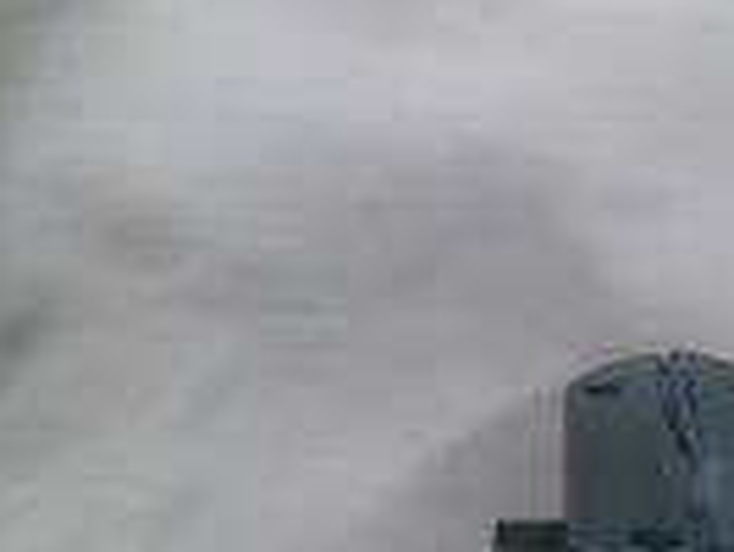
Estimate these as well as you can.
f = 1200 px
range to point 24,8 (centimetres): 16
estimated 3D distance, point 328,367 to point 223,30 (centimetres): 4
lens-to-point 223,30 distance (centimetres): 16
